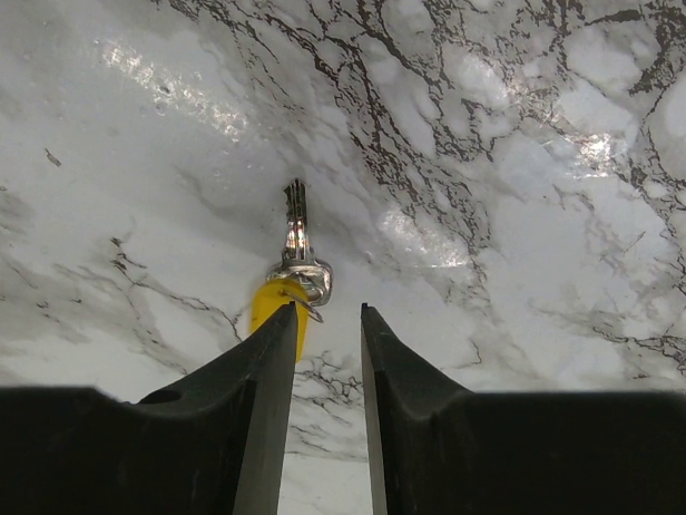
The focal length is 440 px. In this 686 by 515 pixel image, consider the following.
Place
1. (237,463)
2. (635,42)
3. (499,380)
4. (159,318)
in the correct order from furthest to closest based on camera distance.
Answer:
(499,380) > (159,318) > (635,42) > (237,463)

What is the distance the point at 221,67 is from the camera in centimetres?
12.6

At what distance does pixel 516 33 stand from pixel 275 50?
6.9cm

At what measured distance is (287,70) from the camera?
0.416ft

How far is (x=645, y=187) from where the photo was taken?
152mm

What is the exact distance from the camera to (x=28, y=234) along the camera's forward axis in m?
0.15

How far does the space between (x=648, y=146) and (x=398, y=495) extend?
14.3 cm

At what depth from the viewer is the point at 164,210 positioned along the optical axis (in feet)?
0.49

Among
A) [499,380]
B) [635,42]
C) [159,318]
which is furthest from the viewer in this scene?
[499,380]

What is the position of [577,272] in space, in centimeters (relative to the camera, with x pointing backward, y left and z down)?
(-17.1, -9.3, 0.6)

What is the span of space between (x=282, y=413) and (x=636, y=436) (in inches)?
3.66

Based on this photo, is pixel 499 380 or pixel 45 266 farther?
pixel 499 380

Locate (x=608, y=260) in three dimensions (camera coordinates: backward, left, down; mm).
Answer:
(-168, -104, 1)

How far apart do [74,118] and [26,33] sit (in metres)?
0.02

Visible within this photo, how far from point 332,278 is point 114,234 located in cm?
8.0

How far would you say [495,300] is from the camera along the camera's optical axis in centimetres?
17.7

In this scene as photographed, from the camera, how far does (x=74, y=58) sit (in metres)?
0.12

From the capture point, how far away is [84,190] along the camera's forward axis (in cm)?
14.5

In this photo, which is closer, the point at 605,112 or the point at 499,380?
the point at 605,112

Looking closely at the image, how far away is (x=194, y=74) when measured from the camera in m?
0.13

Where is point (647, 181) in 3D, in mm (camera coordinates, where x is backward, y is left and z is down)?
(-150, -107, -27)

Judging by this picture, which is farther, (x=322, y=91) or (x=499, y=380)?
(x=499, y=380)

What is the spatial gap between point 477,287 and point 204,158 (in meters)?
0.11
